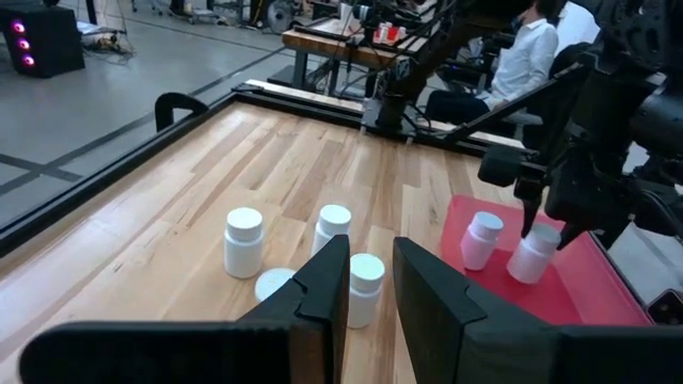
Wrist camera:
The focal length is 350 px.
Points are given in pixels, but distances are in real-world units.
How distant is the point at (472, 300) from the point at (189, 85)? Approximately 349.6 cm.
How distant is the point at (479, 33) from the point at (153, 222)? Approximately 53.4 cm.
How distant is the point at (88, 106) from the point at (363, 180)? Approximately 269.0 cm.
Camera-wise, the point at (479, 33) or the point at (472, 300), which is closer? The point at (472, 300).
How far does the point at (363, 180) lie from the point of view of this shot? Approximately 60.8 cm.
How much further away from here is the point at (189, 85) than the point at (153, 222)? Approximately 267.2 cm.
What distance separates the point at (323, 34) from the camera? Approximately 169.7 cm.
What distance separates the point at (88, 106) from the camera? Approximately 244.7 cm.
